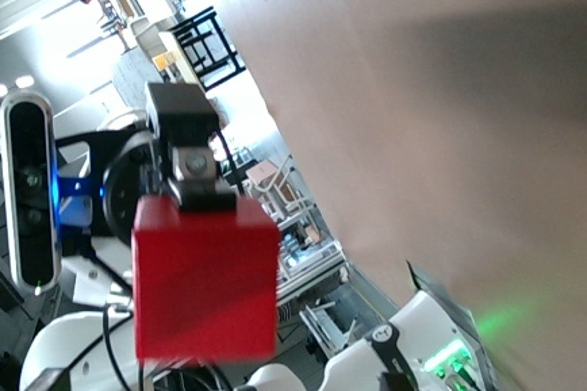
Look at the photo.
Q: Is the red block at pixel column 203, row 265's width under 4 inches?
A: yep
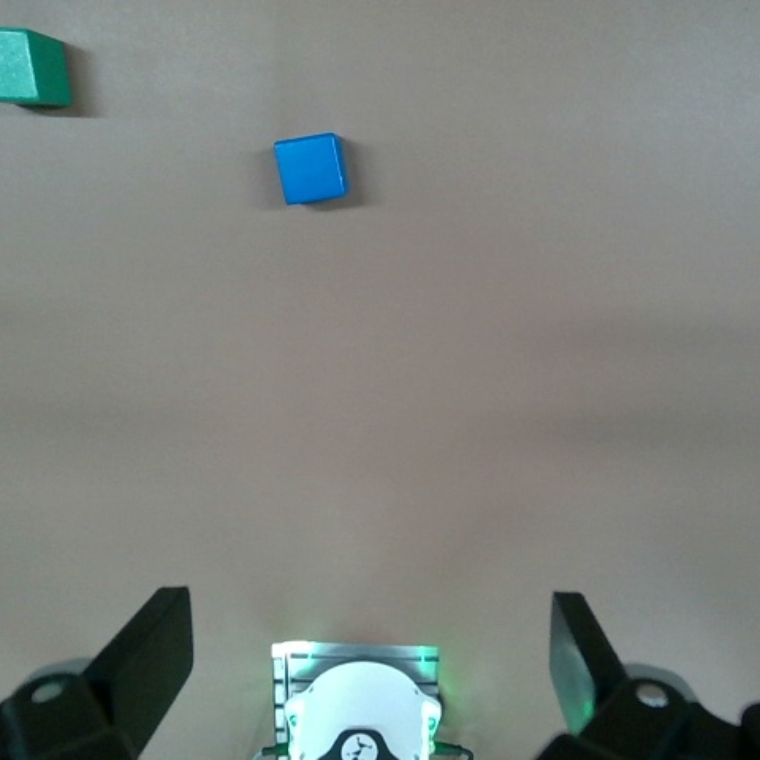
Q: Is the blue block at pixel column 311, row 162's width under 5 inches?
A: yep
